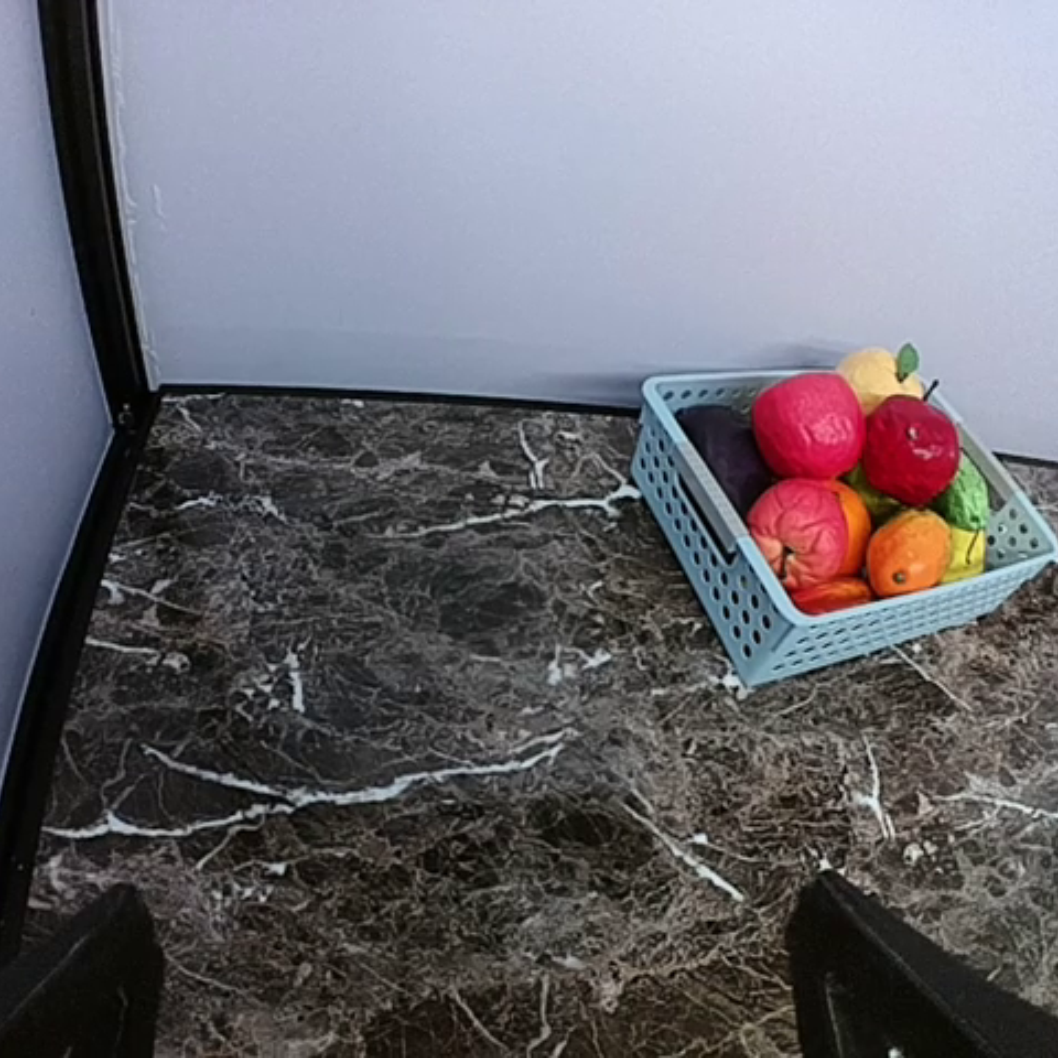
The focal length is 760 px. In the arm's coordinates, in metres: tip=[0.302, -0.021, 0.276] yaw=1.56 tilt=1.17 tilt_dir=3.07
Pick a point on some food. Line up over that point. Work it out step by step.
Food: pixel (810, 419)
Where the gripper would land: (395, 1048)
Offset right in the picture: about 0.234 m
Offset up in the picture: about 0.318 m
Picture right, in the arm's axes = (cos(yaw), sin(yaw)) = (cos(1.56), sin(1.56)) = (0.011, 1.000)
Picture up, in the arm's axes = (-sin(yaw), cos(yaw)) = (-1.000, 0.011)
Move = offset right * picture right + offset up * picture up = 0.234 * (0.011, 1.000) + 0.318 * (-1.000, 0.011) = (-0.315, 0.237) m
New position = tip + move = (0.302, -0.021) + (-0.315, 0.237) = (-0.013, 0.216) m
Distance to move = sqrt((-0.315)^2 + 0.237^2) = 0.394 m
Lined up before moving (within 0.02 m)? 0.394 >= 0.02, so no
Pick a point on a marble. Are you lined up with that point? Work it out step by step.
Marble: pixel (426, 761)
Where the gripper would land: (395, 1048)
Offset right in the picture: about 0.012 m
Offset up in the picture: about 0.151 m
Picture right, in the arm's axes = (cos(yaw), sin(yaw)) = (cos(1.56), sin(1.56)) = (0.011, 1.000)
Picture up, in the arm's axes = (-sin(yaw), cos(yaw)) = (-1.000, 0.011)
Move = offset right * picture right + offset up * picture up = 0.012 * (0.011, 1.000) + 0.151 * (-1.000, 0.011) = (-0.151, 0.014) m
New position = tip + move = (0.302, -0.021) + (-0.151, 0.014) = (0.151, -0.007) m
Distance to move = sqrt((-0.151)^2 + 0.014^2) = 0.152 m
Lined up (within 0.02 m)? 0.152 >= 0.02, so no
